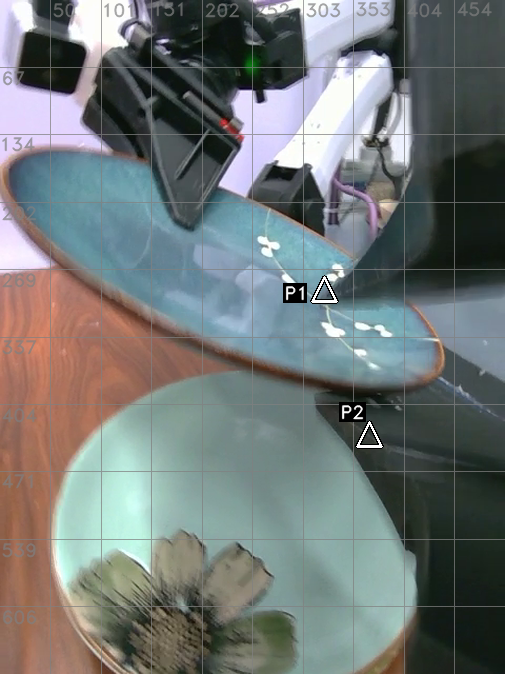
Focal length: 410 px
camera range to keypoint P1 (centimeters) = 25.1
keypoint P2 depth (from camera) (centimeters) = 9.2
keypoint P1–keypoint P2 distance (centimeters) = 16.7
